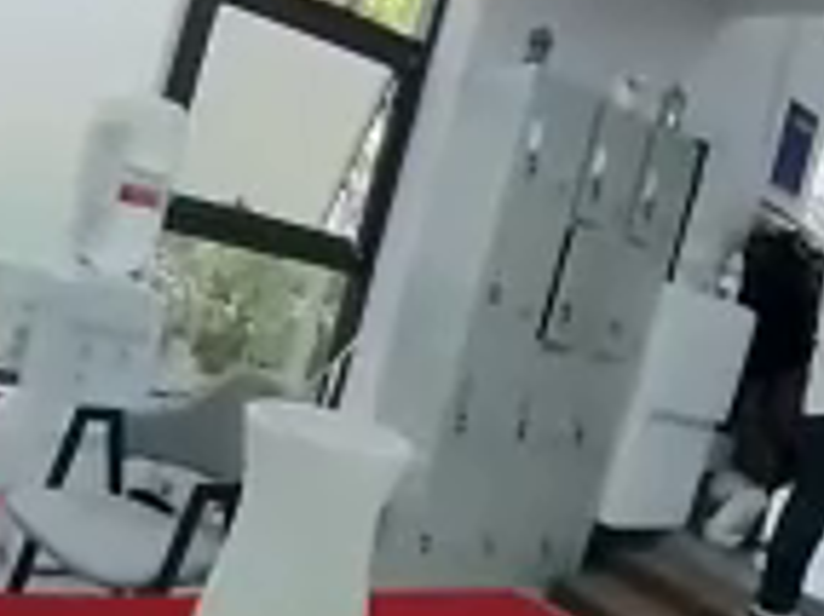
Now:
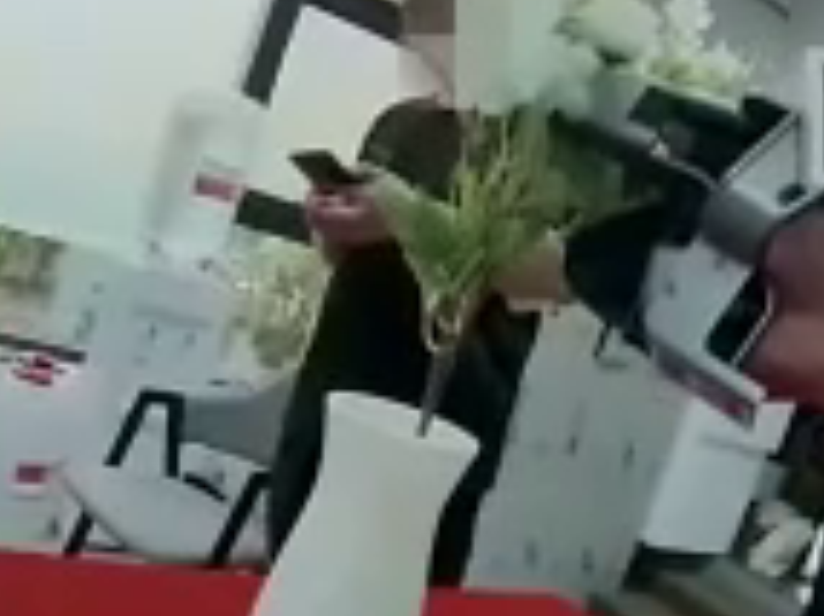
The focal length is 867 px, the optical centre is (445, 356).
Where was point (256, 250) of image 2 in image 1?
[188, 256]
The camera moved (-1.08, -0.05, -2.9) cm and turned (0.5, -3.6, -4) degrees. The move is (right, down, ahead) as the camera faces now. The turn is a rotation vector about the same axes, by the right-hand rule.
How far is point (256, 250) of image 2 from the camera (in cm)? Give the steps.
In image 1: (188, 256)
Lens distortion: small
With the camera's turn undone = (188, 256) rotated by (-0.5, 3.6, 4) degrees = (254, 250)
Disparity in x = 254 - 256 = -2 px, too small to triangulate
Estimated depth ≈ 323.3 cm
